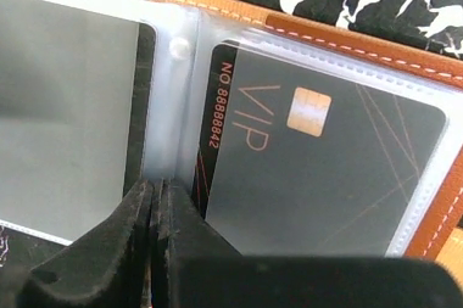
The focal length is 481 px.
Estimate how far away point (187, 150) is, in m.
0.132
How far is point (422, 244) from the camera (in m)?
0.118
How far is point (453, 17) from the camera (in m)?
0.101
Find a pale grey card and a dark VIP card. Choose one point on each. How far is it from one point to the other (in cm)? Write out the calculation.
Pale grey card: at (53, 99), depth ≈ 14.3 cm
Dark VIP card: at (327, 166), depth ≈ 11.7 cm
Difference across the image ≈ 7.6 cm
Depth difference = 14.3 - 11.7 = 2.6 cm
Distance = √(difference across the image² + depth difference²) = √(7.6² + 2.6²) = 8.0 cm
